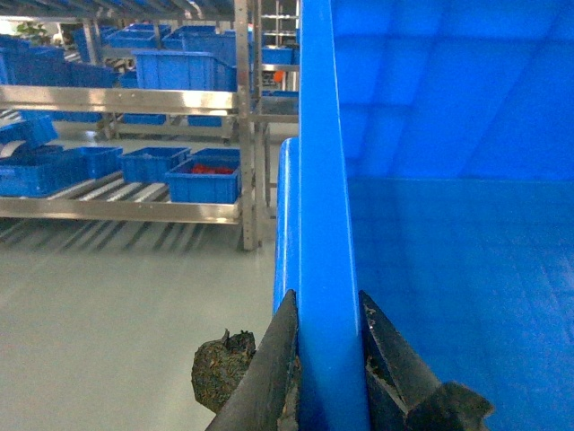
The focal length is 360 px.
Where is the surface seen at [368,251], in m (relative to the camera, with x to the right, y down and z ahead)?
(0.055, 0.021, 0.280)

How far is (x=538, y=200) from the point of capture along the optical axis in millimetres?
312

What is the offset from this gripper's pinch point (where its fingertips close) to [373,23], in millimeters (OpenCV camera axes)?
(34, -133, 98)

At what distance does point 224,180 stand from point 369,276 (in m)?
1.540

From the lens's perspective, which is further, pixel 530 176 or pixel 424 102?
pixel 530 176

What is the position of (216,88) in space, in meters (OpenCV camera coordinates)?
(-0.348, -0.595, 1.586)

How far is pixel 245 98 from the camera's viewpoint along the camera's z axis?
5.359 ft

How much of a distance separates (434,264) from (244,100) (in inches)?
59.98

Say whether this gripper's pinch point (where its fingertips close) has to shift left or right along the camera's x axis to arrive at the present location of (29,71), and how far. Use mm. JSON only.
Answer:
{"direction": "left", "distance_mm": 1211}

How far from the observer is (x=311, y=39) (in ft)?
0.504

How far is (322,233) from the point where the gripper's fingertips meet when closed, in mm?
21

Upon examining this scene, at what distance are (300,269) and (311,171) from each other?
0.034 meters

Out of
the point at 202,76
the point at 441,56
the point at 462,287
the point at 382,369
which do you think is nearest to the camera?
the point at 382,369

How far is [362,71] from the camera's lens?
0.737 feet

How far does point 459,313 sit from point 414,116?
144 mm

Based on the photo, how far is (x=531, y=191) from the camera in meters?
0.317

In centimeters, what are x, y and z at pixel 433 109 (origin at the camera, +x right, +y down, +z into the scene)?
(9.5, -8.0, 25.2)

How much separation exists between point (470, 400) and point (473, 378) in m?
0.211

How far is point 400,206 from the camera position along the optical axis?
11.93 inches

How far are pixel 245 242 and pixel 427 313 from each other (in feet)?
5.943

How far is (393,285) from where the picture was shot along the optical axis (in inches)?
10.51

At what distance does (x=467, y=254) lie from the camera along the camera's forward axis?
28.2cm

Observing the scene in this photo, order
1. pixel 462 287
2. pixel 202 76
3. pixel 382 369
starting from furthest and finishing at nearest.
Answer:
pixel 202 76 > pixel 462 287 > pixel 382 369

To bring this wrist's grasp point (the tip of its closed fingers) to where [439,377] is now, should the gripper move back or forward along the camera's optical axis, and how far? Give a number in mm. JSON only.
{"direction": "forward", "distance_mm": 133}

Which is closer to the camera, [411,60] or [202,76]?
[411,60]

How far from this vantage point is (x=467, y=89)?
23.4 cm

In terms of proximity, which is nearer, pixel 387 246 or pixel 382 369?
pixel 382 369
